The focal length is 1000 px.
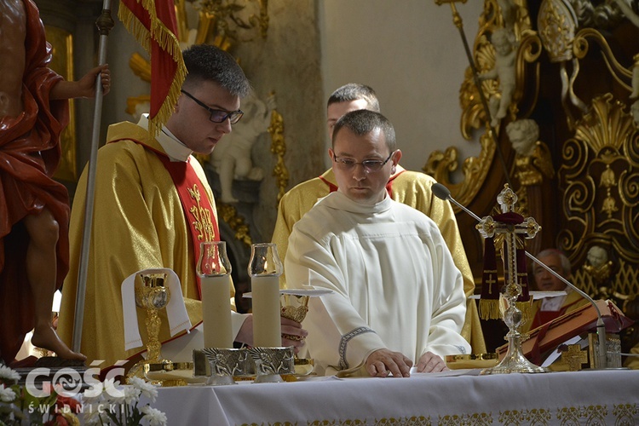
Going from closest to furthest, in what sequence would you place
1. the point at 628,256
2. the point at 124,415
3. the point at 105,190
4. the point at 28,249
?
the point at 124,415 → the point at 28,249 → the point at 105,190 → the point at 628,256

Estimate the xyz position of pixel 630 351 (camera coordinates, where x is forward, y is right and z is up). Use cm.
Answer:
(682, 212, -94)

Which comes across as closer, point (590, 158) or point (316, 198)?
point (316, 198)

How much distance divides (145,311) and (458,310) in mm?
1265

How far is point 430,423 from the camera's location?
108 inches

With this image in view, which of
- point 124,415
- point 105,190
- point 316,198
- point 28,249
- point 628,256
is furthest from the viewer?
point 628,256

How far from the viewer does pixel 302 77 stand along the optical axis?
32.4ft

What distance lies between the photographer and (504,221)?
3299 millimetres

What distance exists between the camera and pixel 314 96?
9.80m

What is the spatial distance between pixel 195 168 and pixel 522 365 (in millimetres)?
1814

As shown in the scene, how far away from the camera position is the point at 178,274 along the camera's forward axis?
3879 mm

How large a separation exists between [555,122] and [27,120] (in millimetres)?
5435

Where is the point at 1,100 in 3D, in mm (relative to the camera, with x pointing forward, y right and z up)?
(2945, -937, 330)

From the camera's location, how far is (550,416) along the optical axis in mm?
2912

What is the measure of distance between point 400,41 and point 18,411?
7.26 meters

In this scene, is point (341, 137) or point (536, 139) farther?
point (536, 139)

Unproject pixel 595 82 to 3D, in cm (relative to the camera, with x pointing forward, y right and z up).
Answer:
(730, 202, 96)

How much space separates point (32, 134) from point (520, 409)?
65.3 inches

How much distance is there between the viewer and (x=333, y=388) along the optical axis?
104 inches

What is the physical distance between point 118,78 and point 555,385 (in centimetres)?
803

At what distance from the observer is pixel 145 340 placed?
350cm

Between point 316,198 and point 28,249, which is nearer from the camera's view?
point 28,249

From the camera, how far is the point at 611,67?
7.10 m
